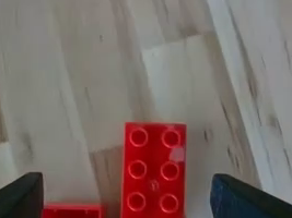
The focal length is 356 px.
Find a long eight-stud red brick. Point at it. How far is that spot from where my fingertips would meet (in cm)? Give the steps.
Where the fingertips would meet: pixel (134, 191), depth ≈ 11.0 cm
Long eight-stud red brick: pixel (153, 184), depth ≈ 17.7 cm
Forward = object depth - fingertip depth = 17.7 - 11.0 = 6.7 cm
Right of the fingertips ≈ 1.6 cm
Down from the fingertips ≈ 0.8 cm
Total distance = sqrt(forward^2 + right^2 + down^2) = sqrt(6.7^2 + 1.6^2 + 0.8^2) = 6.9 cm
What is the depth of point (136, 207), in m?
0.18
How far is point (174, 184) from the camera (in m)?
0.18
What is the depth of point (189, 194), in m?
0.20
